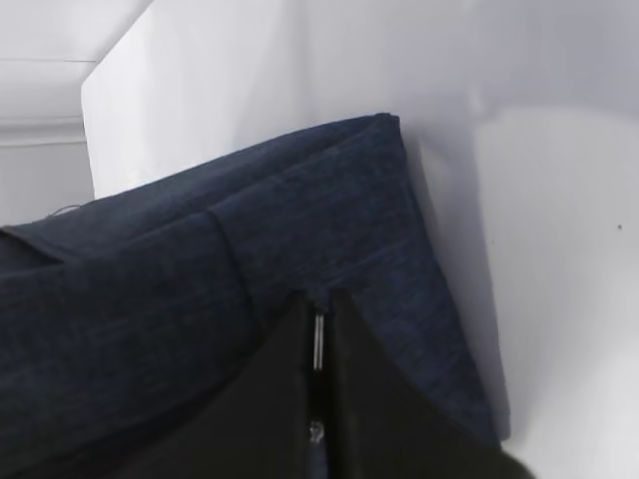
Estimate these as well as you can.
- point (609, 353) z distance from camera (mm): 143
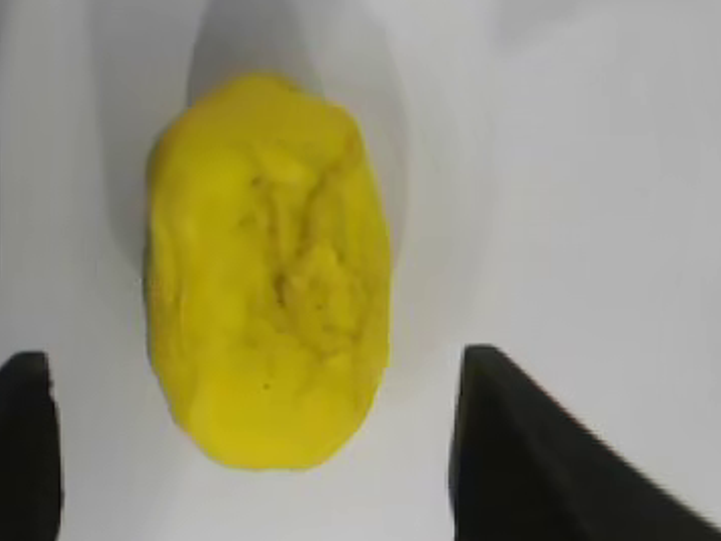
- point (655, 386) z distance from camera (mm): 206
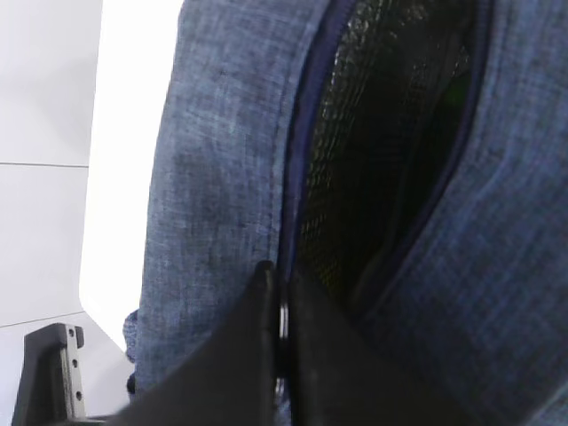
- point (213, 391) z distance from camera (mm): 63
